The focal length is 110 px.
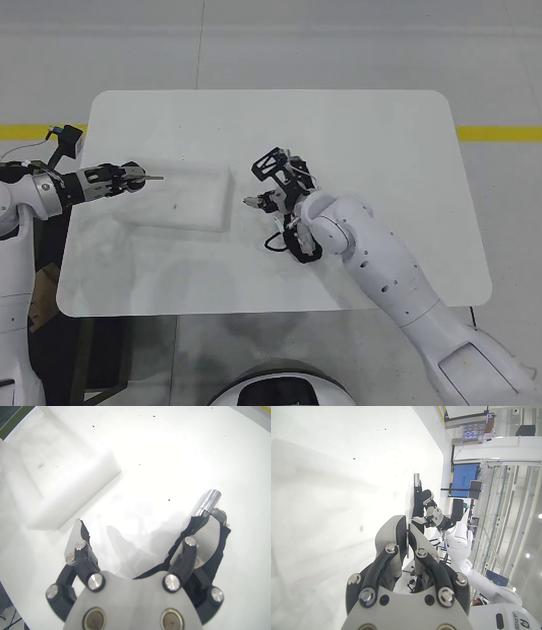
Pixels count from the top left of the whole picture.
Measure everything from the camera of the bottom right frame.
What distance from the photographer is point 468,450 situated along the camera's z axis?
3.478 meters

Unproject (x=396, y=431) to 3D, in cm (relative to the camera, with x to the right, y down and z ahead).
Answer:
(-2.9, -24.1, 29.8)

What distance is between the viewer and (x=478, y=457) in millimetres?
3365

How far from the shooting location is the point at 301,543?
0.136 metres

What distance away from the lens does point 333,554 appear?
176mm

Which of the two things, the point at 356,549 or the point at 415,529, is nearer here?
the point at 415,529

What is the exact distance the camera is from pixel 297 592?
14.5 cm

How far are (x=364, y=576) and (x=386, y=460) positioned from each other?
0.283m

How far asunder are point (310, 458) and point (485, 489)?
498.9 cm

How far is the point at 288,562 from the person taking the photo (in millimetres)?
124

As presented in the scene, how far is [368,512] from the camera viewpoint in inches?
9.26

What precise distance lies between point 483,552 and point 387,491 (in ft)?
17.819

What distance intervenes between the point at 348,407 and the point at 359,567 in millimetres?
303

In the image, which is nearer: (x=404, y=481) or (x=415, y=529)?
(x=415, y=529)

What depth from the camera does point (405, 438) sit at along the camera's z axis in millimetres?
343

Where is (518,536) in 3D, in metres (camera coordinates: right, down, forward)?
(3.813, 0.609, 3.425)
